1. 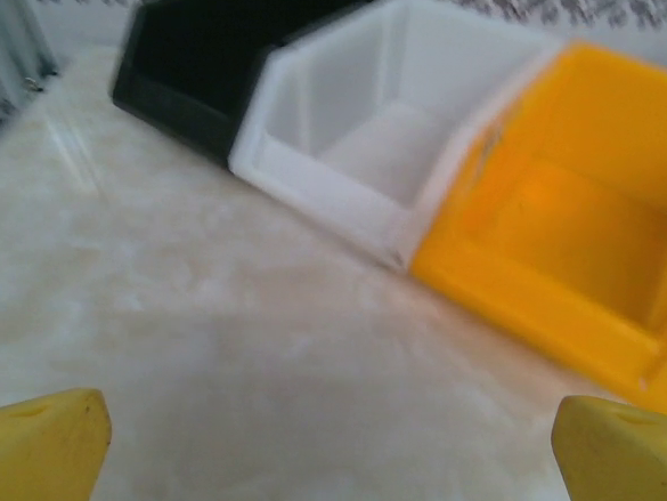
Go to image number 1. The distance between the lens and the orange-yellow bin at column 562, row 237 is 10.7 inches.
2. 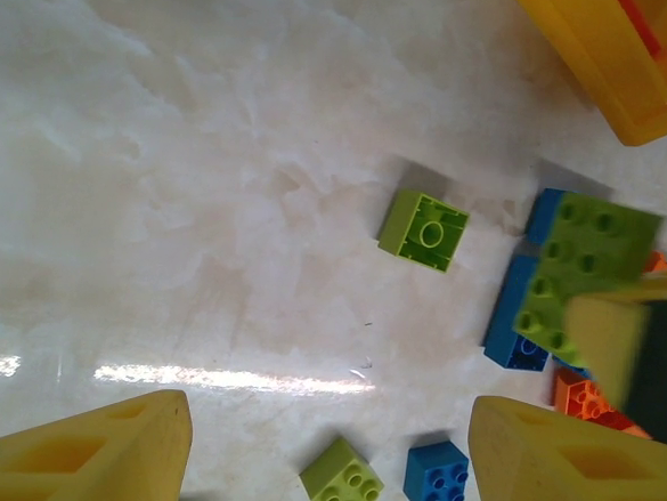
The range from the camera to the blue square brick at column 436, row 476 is 10.2 inches.
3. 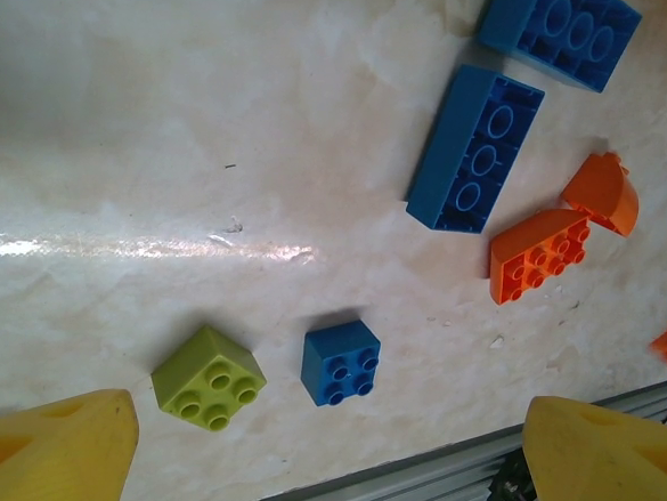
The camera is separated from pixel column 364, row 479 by 12.7 inches.
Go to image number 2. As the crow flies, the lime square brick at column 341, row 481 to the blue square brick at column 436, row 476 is 2.4 inches.
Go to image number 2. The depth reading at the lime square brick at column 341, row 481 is 9.2 inches.
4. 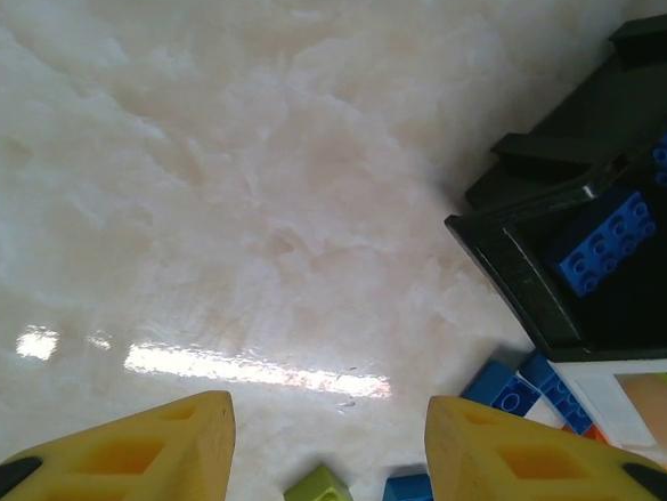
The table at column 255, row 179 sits 8.5 inches from the camera.
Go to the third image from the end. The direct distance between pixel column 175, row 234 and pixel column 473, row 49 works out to 6.7 inches.
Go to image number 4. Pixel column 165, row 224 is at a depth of 8.2 inches.
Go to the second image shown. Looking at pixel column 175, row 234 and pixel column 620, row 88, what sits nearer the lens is pixel column 175, row 234.
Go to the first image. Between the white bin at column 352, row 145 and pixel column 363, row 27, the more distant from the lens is the white bin at column 352, row 145.
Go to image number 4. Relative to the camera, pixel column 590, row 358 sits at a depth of 9.0 inches.
